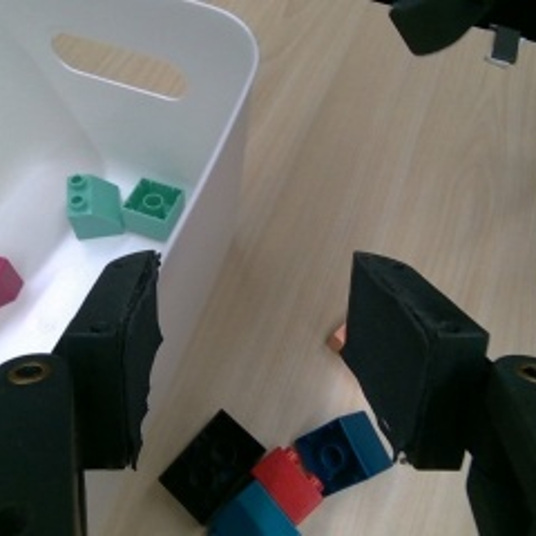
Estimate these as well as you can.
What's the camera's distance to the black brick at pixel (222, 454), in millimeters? Approximately 248 mm.
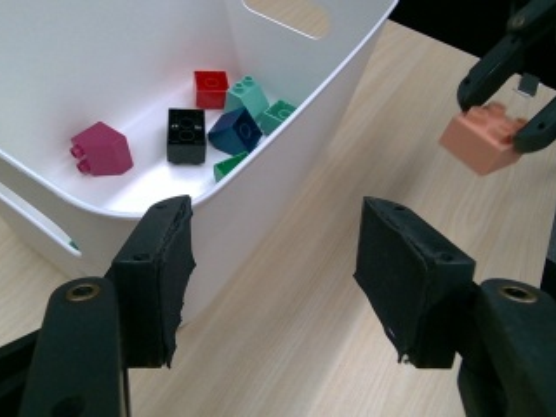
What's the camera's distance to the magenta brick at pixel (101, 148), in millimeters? Approximately 287 mm.
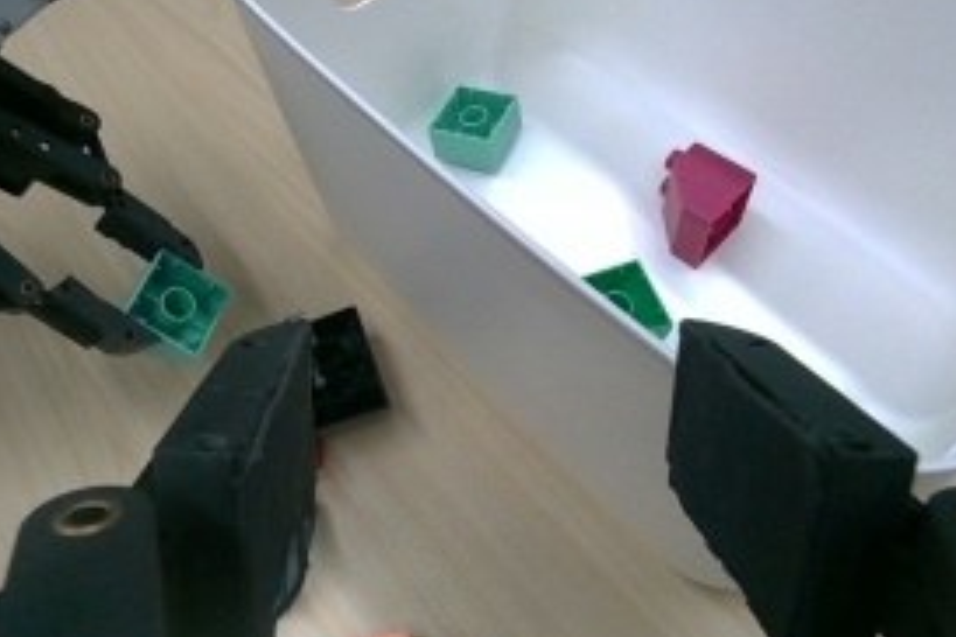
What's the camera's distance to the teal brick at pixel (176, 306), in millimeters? Approximately 296 mm.
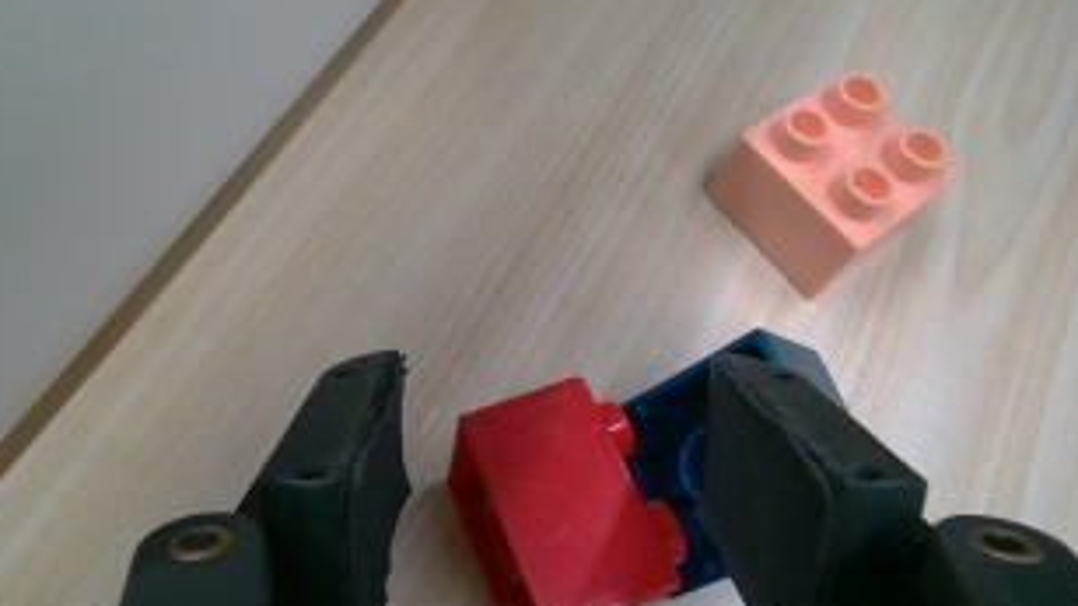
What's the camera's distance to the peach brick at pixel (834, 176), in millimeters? Approximately 144 mm.
